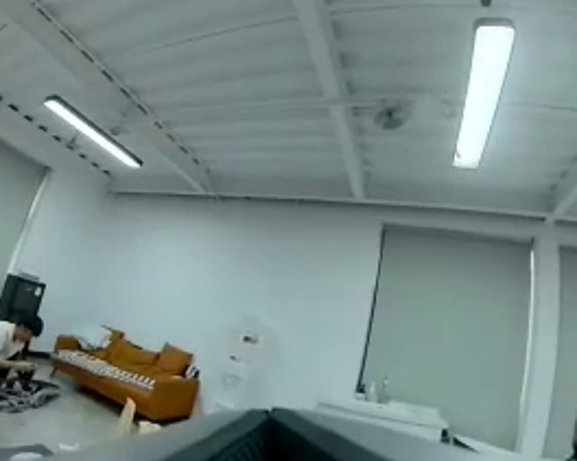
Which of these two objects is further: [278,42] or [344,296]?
[344,296]

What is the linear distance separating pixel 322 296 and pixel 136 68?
8.568ft

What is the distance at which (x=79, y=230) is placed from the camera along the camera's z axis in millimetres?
4197

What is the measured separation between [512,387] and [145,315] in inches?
154.82

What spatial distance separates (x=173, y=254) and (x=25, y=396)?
223.3cm

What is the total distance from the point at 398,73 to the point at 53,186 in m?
4.28

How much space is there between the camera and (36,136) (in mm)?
3475

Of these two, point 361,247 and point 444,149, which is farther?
point 361,247

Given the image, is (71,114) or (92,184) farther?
(92,184)

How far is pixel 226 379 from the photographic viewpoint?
9.189 feet

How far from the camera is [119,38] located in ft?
6.51

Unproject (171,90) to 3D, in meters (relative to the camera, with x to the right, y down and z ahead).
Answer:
(-0.939, -1.150, 2.492)

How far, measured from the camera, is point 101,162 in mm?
4170

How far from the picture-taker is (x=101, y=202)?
14.783 ft

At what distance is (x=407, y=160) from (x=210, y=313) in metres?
2.50

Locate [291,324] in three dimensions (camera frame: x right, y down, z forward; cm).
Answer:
(3.7, 93.0, 318.1)

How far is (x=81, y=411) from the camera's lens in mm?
2482

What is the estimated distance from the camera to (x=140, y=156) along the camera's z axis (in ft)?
12.36

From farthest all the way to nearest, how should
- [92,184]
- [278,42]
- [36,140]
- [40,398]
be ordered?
[92,184] → [36,140] → [40,398] → [278,42]

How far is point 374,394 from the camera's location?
2624 mm

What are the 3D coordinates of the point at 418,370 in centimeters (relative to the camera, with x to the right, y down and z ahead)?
(119.7, 126.2, 276.6)

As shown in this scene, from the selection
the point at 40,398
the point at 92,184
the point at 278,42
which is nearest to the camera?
the point at 278,42

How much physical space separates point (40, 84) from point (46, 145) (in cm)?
135.2
